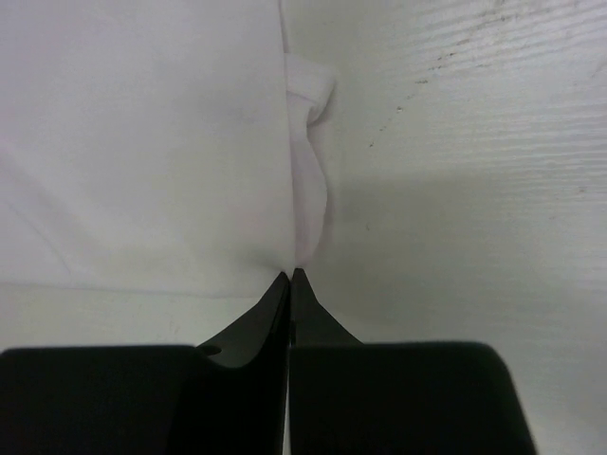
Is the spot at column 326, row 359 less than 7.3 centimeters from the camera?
yes
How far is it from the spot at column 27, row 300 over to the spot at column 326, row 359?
They're about 0.301 meters apart.
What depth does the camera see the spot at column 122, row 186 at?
0.197 meters.
